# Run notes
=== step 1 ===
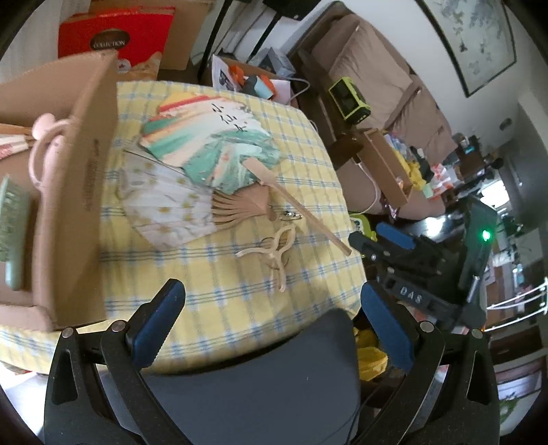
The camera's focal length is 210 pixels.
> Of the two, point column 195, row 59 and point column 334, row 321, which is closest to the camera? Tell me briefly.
Point column 334, row 321, by the look of it.
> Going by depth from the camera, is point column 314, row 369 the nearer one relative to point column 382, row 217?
Yes.
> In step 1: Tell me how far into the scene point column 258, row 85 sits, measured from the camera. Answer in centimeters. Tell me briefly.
Maybe 63.7 cm.
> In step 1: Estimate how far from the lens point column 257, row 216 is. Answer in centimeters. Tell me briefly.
About 28.0 cm.
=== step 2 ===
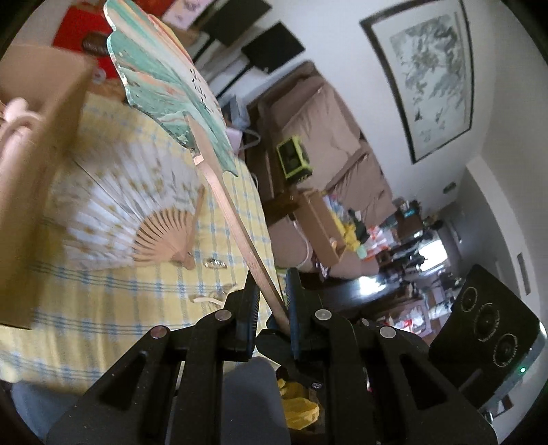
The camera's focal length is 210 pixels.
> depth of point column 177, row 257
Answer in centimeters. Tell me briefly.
The camera is 25.6 cm from point column 177, row 257.
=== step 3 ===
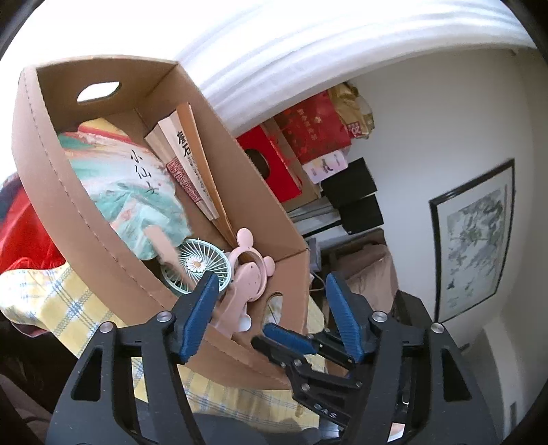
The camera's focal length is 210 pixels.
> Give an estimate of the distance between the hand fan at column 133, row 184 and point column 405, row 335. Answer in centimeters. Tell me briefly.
Roughly 26.8 cm.
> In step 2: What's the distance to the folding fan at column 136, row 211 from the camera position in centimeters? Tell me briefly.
Maybe 22.7 cm.
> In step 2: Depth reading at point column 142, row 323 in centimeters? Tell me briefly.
Roughly 17.8 cm.
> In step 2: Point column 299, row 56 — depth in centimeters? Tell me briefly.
Roughly 86.6 cm from the viewpoint.
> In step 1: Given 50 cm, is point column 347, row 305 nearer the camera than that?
Yes.
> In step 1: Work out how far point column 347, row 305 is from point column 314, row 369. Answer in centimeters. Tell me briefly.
approx 13.7 cm
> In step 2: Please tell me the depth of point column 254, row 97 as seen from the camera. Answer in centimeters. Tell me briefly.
Approximately 106.5 cm.
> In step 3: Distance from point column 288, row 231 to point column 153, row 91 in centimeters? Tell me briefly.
Roughly 31.2 cm.
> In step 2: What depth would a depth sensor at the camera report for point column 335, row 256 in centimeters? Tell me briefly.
Estimated at 95.0 cm.
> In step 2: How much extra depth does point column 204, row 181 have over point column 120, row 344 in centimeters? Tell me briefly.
Something like 21.2 cm.
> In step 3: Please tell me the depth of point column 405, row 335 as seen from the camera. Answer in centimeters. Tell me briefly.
Around 6.3 cm.
